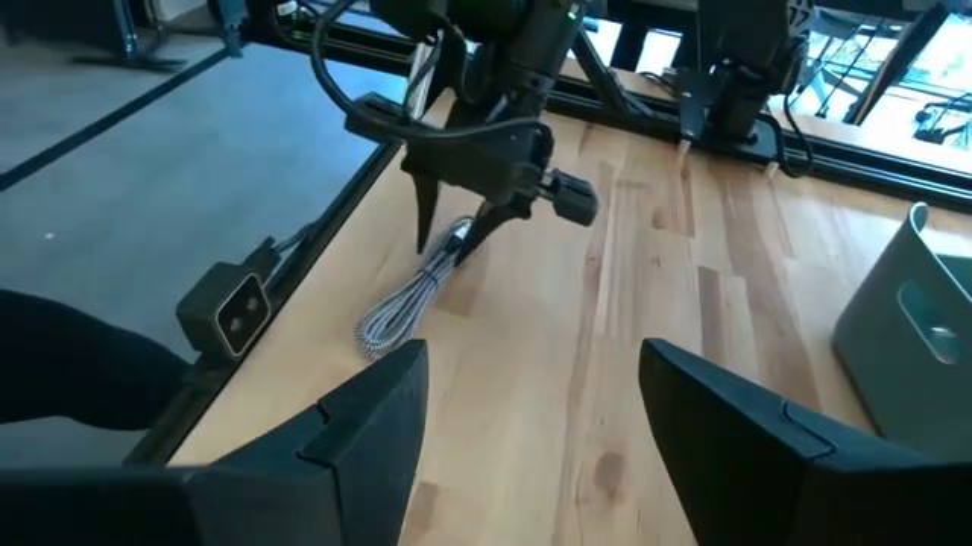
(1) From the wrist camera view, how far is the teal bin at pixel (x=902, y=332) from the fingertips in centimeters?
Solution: Approximately 34.4 cm
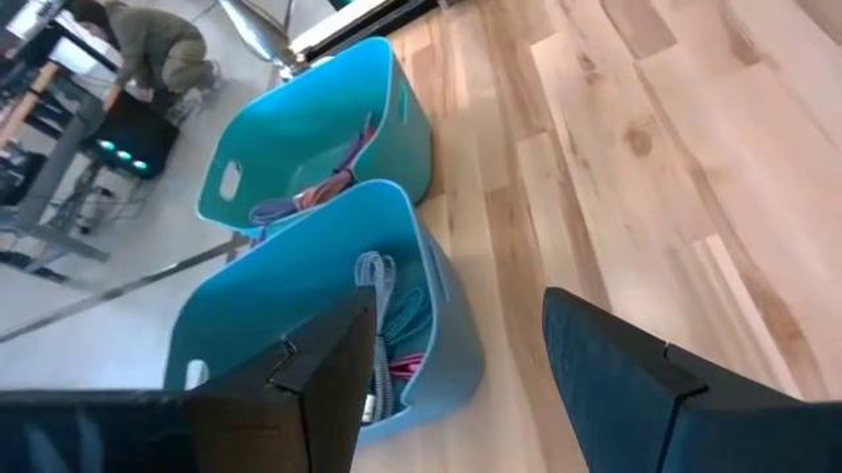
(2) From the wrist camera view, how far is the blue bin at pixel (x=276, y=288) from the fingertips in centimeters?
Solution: Approximately 36.6 cm
